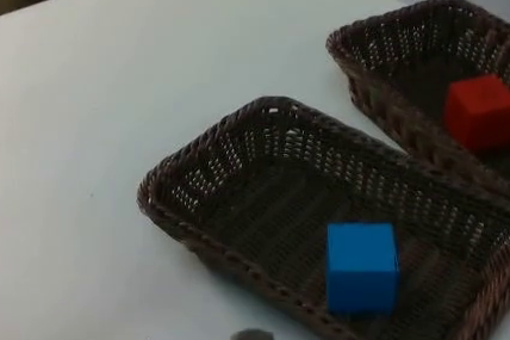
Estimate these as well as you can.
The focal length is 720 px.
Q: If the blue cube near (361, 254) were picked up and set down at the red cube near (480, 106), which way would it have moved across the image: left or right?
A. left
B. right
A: B. right
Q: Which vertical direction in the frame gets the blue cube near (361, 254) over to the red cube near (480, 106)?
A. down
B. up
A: B. up
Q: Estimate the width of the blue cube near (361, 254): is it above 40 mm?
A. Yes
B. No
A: A. Yes
